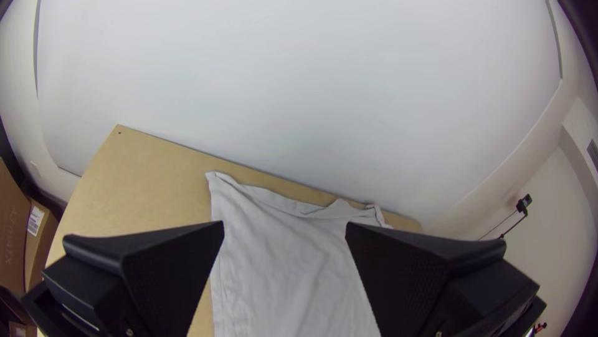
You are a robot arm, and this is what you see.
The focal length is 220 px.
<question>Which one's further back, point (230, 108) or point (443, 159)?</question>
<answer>Point (443, 159).</answer>
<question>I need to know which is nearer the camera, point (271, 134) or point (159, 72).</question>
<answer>Point (159, 72).</answer>
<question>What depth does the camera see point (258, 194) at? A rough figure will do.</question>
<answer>Approximately 20 in.</answer>
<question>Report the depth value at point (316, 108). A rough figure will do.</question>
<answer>Approximately 18 in.</answer>
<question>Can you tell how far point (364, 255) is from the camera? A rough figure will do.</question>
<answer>Approximately 3 in.</answer>
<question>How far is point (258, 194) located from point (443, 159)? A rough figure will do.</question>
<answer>Approximately 25 in.</answer>
